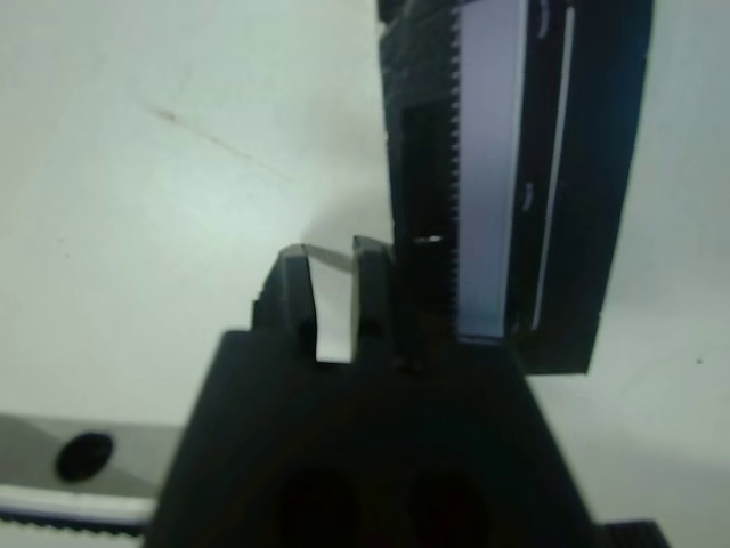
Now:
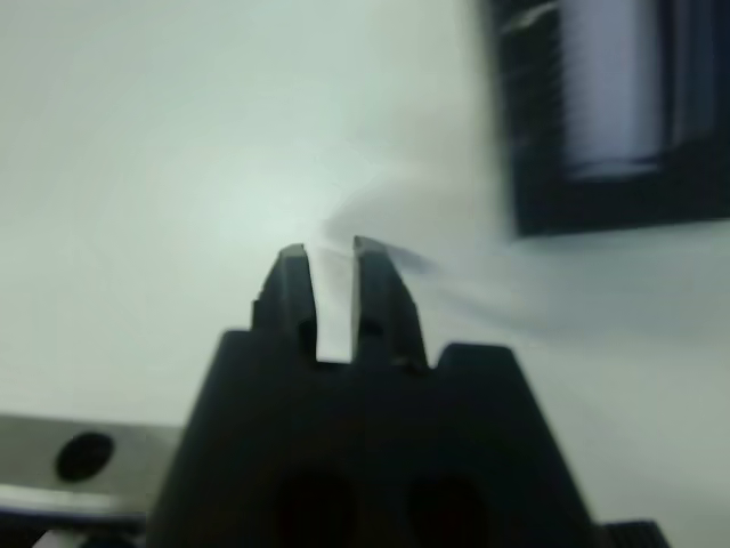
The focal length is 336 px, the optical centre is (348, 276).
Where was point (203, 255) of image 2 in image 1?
[166, 357]
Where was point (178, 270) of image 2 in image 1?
[141, 370]
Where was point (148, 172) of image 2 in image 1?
[106, 291]
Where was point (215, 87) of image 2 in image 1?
[172, 228]
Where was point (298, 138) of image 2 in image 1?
[254, 270]
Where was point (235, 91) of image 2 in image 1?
[192, 233]
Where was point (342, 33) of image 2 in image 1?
[290, 197]
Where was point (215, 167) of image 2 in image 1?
[175, 289]
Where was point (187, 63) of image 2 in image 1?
[142, 208]
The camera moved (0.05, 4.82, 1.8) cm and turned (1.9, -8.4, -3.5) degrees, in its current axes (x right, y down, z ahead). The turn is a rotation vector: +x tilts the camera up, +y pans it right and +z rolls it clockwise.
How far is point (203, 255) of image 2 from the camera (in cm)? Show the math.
Match in image 1: (166, 357)
Lens distortion: small
Corrected for the turn = (166, 357) rotated by (-1.9, 8.4, 3.5) degrees = (220, 354)
Disparity in y = 354 − 255 = 99 px
Pixels from centre = 354 − 276 = 78 px
Depth = (focal length × move down − pixels from centre × move ahead) ÷ disparity = (336 × 4.82 − 78 × 1.8) ÷ 99 = (1619.52 − 140.4) ÷ 99 = 1479.12 ÷ 99 = 14.9 cm
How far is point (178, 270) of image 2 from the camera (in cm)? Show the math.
Match in image 1: (141, 370)
Lens distortion: small
Corrected for the turn = (141, 370) rotated by (-1.9, 8.4, 3.5) degrees = (197, 364)
Disparity in y = 364 − 270 = 94 px
Pixels from centre = 364 − 276 = 88 px
Depth = (focal length × move down − pixels from centre × move ahead) ÷ disparity = (336 × 4.82 − 88 × 1.8) ÷ 94 = (1619.52 − 158.4) ÷ 94 = 1461.12 ÷ 94 = 15.5 cm
